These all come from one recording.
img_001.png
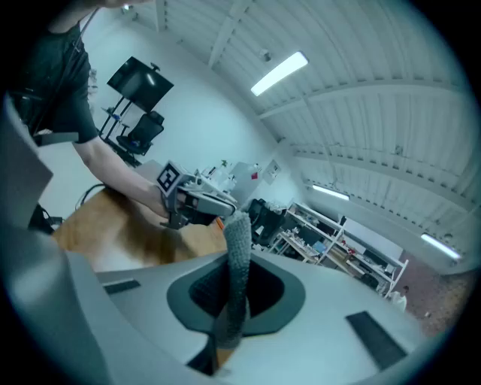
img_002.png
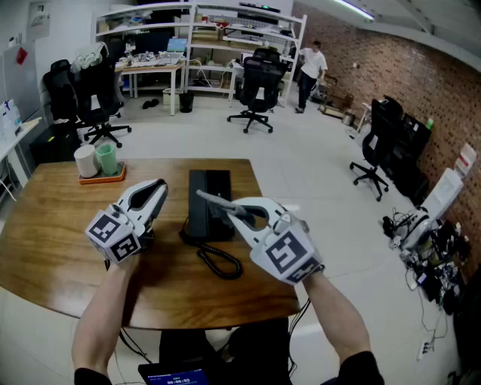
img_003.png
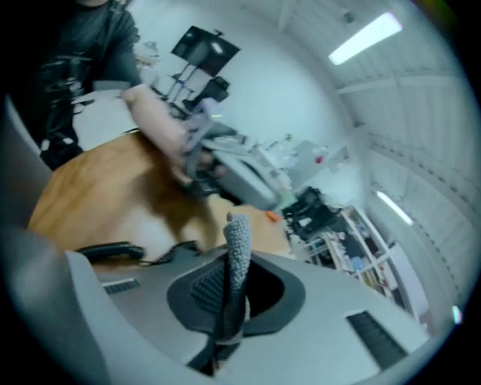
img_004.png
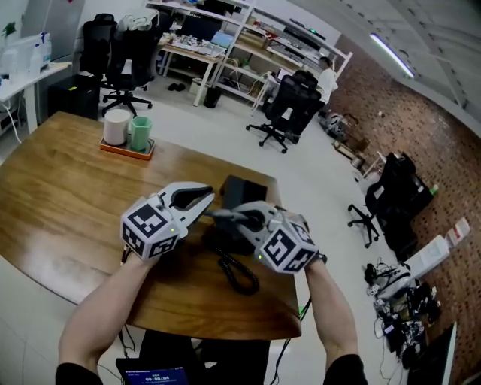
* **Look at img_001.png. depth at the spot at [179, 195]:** 0.2m
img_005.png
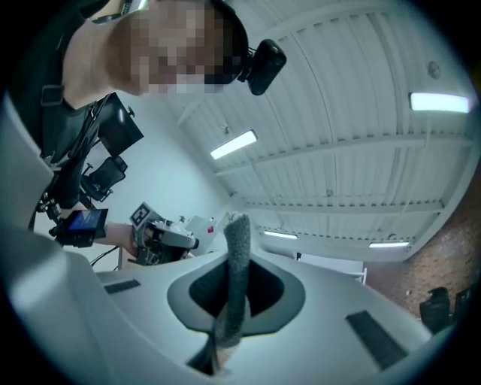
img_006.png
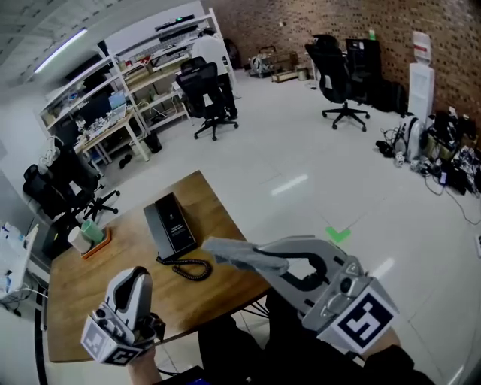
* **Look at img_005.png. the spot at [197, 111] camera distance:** 2.3m
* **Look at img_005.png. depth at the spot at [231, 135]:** 2.4m
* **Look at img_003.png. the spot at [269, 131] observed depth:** 2.3m
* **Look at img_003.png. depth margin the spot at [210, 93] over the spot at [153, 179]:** 1.6m
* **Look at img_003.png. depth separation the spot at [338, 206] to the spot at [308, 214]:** 0.4m
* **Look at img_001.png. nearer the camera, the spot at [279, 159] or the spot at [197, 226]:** the spot at [197, 226]
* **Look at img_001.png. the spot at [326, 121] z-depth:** 1.7m
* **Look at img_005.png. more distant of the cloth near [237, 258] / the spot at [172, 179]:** the spot at [172, 179]
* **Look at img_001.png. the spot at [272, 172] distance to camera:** 3.4m
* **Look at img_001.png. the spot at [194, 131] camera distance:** 2.3m
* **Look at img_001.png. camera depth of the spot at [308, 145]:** 2.6m
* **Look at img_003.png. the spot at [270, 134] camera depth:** 2.3m
